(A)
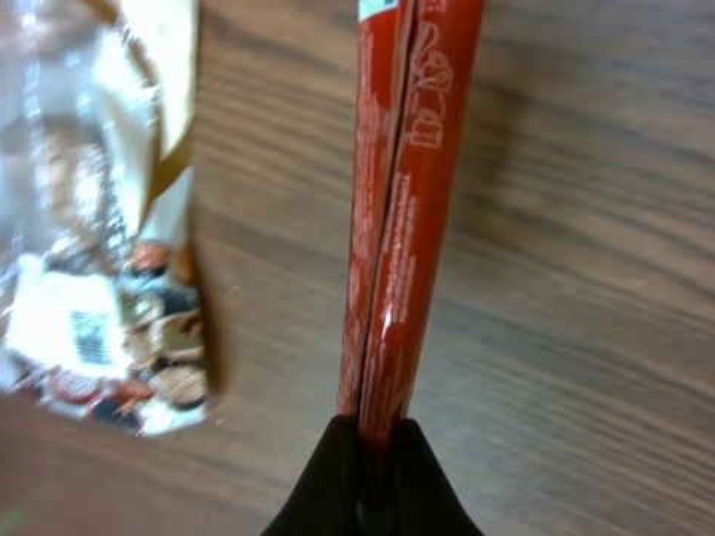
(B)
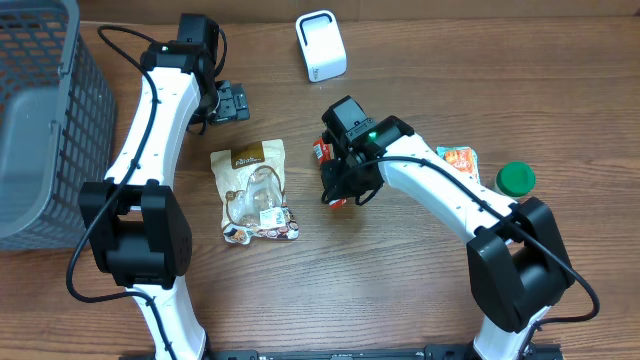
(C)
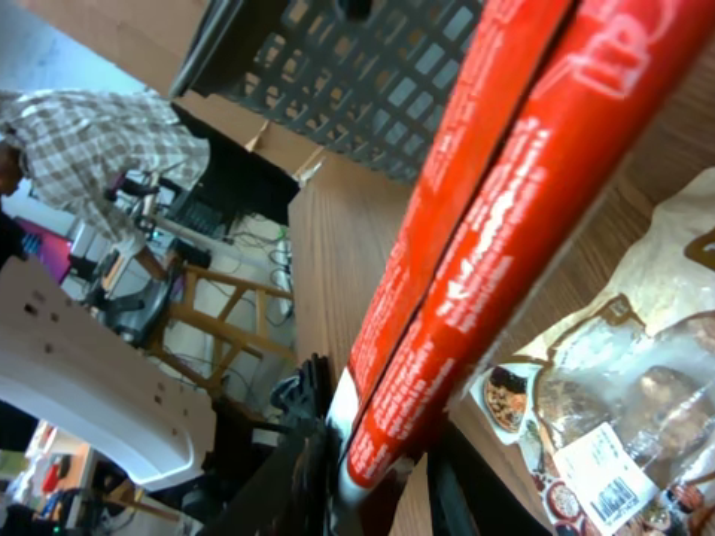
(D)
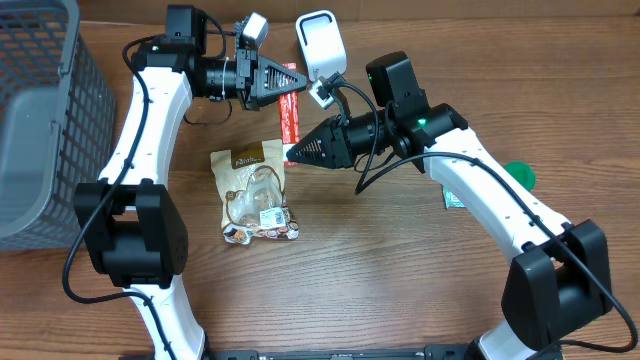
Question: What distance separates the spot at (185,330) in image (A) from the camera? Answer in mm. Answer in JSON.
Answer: {"estimate_mm": 174}

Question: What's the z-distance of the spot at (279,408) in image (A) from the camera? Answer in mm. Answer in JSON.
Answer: {"estimate_mm": 191}

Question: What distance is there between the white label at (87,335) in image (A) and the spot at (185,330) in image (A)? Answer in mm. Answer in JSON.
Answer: {"estimate_mm": 32}

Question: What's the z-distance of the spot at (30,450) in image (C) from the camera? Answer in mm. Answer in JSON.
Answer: {"estimate_mm": 1954}

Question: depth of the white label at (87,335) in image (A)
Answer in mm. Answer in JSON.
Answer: {"estimate_mm": 170}

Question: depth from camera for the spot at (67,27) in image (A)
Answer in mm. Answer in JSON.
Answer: {"estimate_mm": 146}

